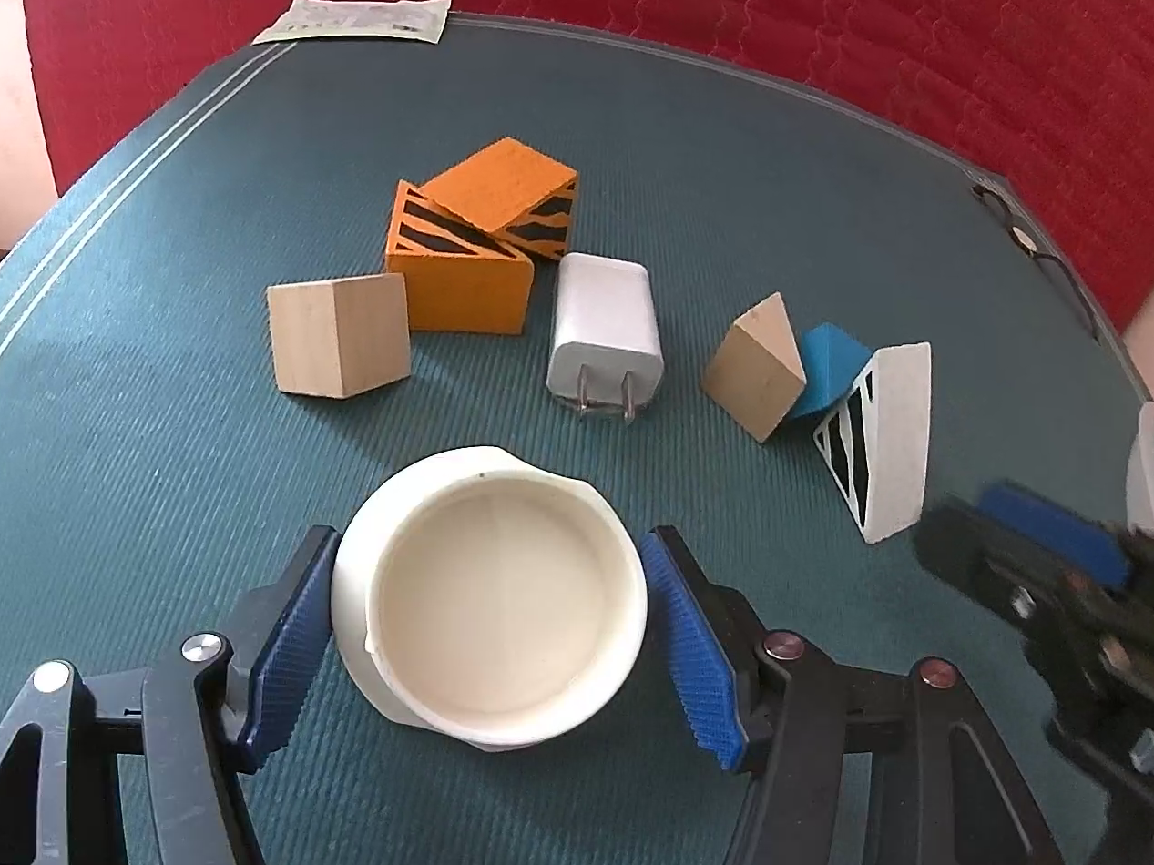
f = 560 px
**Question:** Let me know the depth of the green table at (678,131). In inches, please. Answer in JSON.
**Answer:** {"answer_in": 11.6}

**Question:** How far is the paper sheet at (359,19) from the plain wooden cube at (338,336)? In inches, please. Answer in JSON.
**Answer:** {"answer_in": 14.5}

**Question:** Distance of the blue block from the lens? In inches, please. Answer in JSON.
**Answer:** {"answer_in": 5.6}

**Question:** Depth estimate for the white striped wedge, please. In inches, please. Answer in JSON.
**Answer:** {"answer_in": 5.3}

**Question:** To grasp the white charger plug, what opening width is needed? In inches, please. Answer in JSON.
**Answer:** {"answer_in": 1.2}

